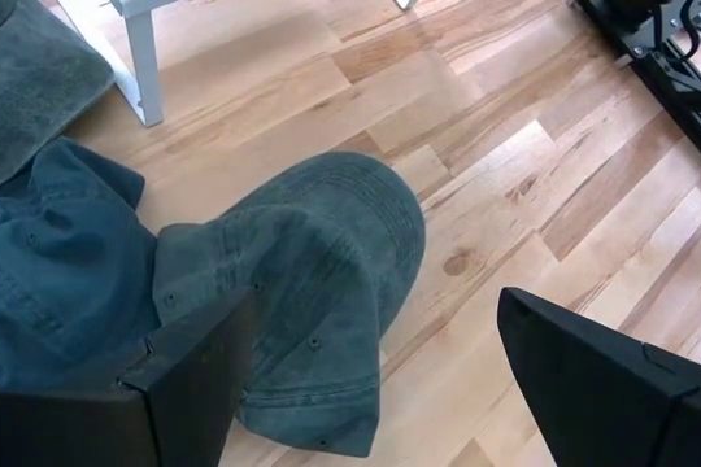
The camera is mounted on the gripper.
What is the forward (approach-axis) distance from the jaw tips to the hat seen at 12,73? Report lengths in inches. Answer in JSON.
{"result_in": 8.2}
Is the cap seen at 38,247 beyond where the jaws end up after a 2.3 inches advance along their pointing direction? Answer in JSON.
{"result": true}
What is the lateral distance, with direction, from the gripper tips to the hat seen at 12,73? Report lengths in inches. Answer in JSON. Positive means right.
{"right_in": -9.2}
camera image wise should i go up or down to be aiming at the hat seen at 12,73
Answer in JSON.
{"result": "up"}
